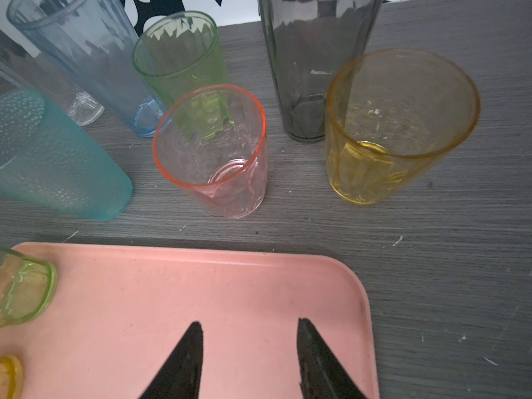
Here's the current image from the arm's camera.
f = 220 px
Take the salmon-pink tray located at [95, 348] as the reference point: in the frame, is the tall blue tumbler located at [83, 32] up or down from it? Up
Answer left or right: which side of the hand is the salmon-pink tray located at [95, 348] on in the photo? Left
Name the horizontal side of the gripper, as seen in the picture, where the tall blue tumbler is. Left
